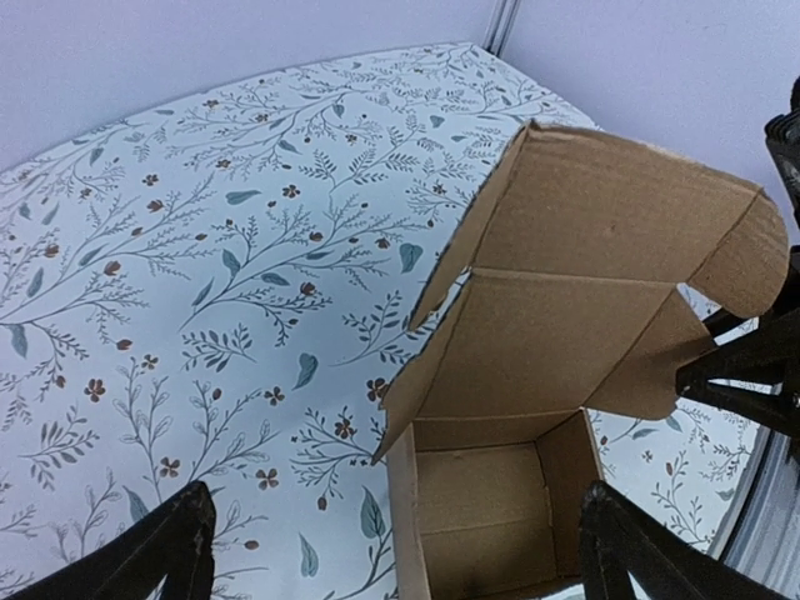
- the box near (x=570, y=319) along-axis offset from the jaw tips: 81 mm
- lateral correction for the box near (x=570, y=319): right 69 mm
